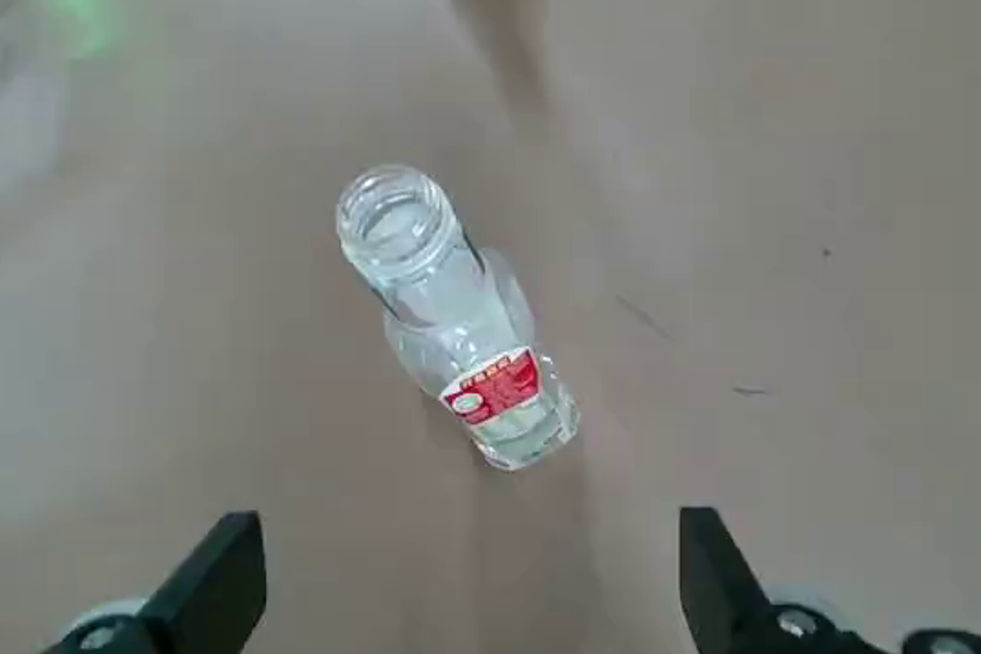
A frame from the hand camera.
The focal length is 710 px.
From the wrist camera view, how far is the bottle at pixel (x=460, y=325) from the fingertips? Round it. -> ~0.13 m
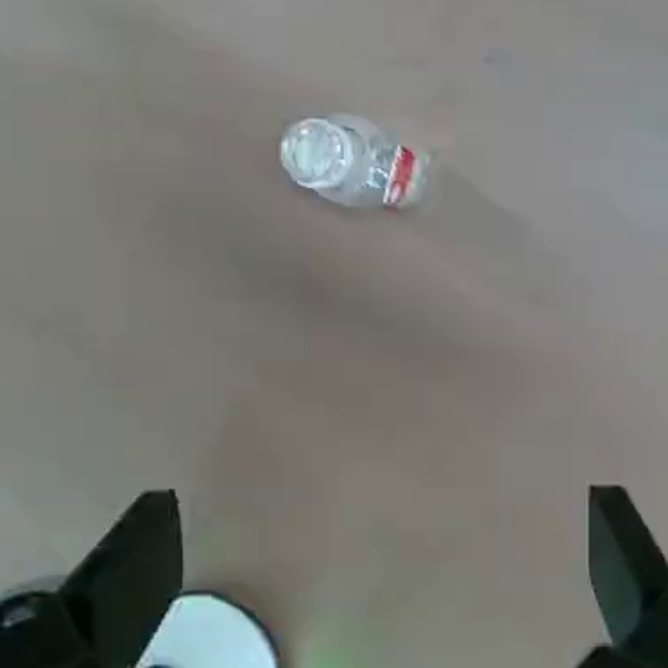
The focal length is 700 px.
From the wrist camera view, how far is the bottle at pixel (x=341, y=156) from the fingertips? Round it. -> ~0.29 m
